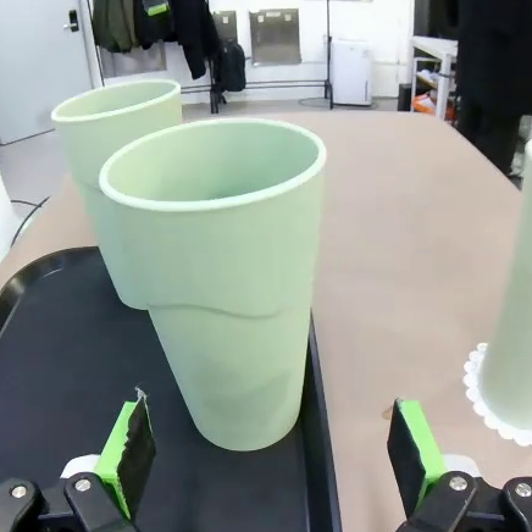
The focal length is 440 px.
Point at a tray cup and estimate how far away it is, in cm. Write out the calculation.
Position in the image: (247, 328)
Edge pixels: (128, 276), (312, 289)
Apparent size = sqrt((312 - 128)**2 + (289 - 276)**2) = 184 px
True size ~ 7.4 cm
Distance from the camera = focal length * true size / apparent size = 440 * 7.4 / 184 = 17.7 cm
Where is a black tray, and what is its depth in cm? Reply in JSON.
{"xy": [45, 377], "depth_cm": 28.4}
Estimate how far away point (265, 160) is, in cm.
19.4
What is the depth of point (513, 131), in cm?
175.2
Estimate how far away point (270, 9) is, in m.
3.236
